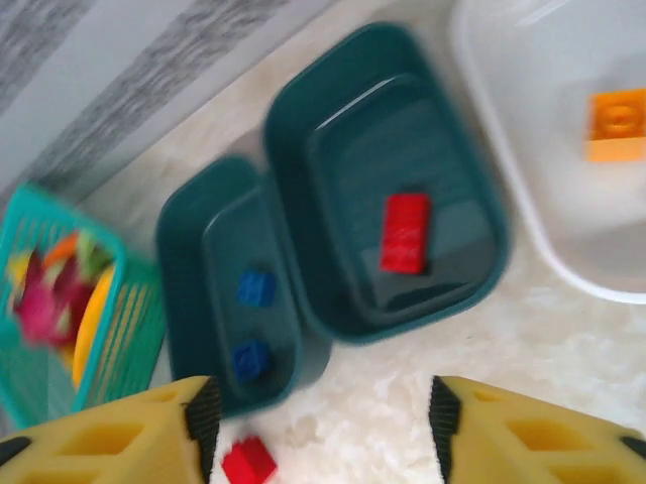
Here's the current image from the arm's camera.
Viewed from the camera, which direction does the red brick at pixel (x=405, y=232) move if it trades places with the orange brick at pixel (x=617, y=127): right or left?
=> Right.
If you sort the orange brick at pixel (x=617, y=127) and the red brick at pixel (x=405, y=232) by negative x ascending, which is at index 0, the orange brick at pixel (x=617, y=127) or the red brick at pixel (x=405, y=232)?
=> The orange brick.
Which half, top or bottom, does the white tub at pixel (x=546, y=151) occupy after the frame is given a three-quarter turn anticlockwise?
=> Bottom.
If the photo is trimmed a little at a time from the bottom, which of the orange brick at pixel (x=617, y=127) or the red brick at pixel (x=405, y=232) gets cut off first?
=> The red brick.
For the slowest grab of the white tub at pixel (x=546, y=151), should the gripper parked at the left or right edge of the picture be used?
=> Left.
